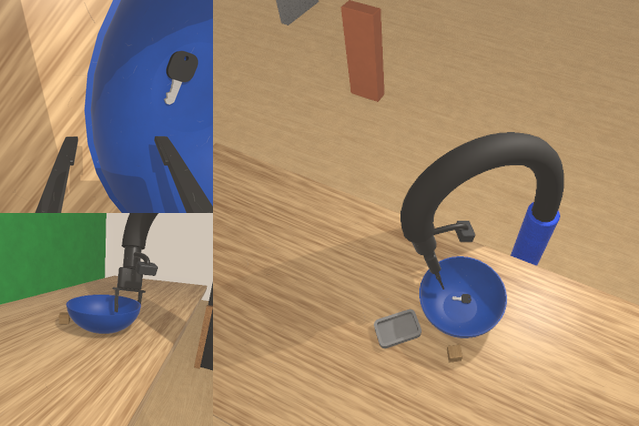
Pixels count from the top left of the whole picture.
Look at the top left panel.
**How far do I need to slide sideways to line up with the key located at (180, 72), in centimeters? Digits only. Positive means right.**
+5.4

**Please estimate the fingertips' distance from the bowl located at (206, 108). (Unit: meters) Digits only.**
0.094

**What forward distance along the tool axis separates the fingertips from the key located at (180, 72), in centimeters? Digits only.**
4.0

